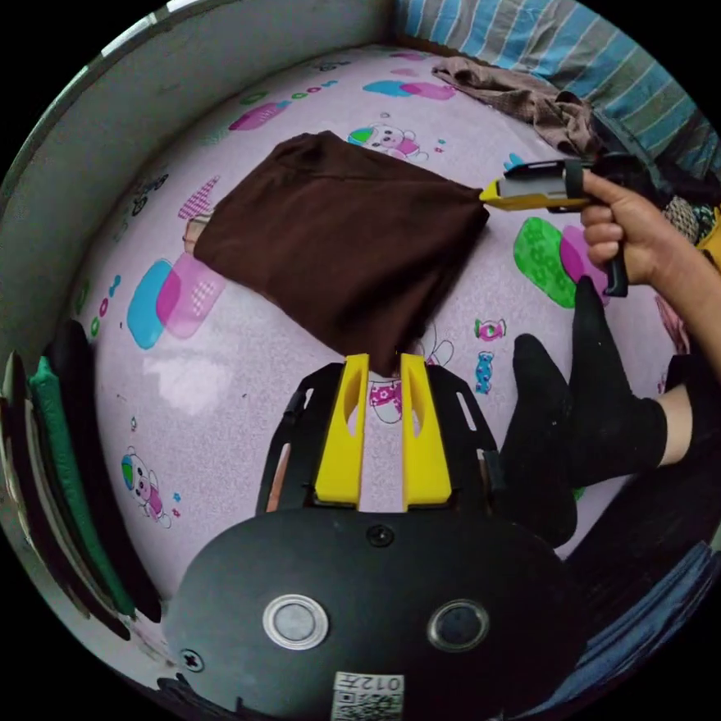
Comparing the spot at pixel (518, 536) and the spot at pixel (428, 189), the smaller distance from the camera belongs to the spot at pixel (518, 536).
Comparing the spot at pixel (564, 282) and the spot at pixel (434, 493), the smaller distance from the camera belongs to the spot at pixel (434, 493).
Comparing the spot at pixel (260, 390) and the spot at pixel (545, 400), the smaller distance from the camera belongs to the spot at pixel (545, 400).
The estimated depth of the spot at pixel (201, 262) from the camera is 13.0 in.
